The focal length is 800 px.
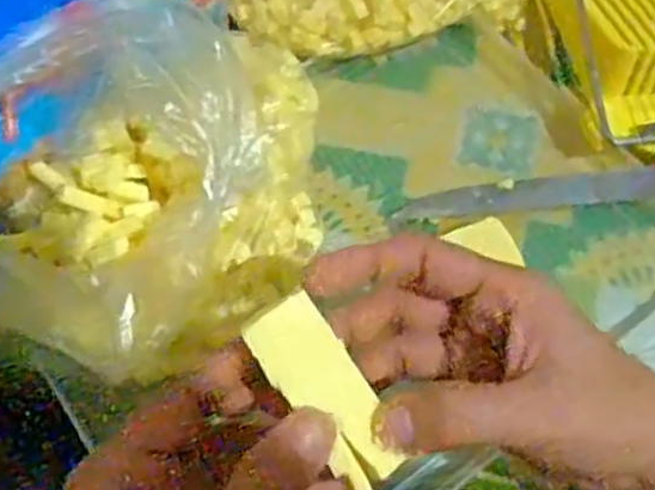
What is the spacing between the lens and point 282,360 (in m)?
0.272

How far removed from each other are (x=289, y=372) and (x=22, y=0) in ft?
0.767

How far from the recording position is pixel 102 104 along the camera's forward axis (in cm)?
40.1

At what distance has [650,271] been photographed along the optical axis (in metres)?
0.416

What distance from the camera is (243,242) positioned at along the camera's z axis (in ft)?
1.309

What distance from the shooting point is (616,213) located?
43.0cm

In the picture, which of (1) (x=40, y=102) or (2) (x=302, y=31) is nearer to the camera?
(1) (x=40, y=102)

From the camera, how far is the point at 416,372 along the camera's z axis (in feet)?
1.027

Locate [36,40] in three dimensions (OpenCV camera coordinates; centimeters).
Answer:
(-13.4, -9.5, 37.8)

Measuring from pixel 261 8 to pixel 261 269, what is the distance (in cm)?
16.0

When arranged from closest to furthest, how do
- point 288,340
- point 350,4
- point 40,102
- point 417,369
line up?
1. point 288,340
2. point 417,369
3. point 40,102
4. point 350,4

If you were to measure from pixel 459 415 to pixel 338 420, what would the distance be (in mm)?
41

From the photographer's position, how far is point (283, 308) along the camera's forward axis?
0.899 feet

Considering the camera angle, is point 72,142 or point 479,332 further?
point 72,142

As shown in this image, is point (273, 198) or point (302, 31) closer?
point (273, 198)

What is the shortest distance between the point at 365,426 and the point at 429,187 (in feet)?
0.647

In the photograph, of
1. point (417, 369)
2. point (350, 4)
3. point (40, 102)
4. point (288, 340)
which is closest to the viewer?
point (288, 340)

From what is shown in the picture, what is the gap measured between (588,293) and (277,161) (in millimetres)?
177

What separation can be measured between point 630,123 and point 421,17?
0.432 feet

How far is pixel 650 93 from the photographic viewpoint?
0.430 meters

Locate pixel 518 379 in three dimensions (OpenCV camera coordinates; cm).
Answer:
(6.6, 4.6, 27.3)

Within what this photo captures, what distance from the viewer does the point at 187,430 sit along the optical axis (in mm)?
387

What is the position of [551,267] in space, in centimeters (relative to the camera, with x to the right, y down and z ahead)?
(12.0, 1.2, 42.3)
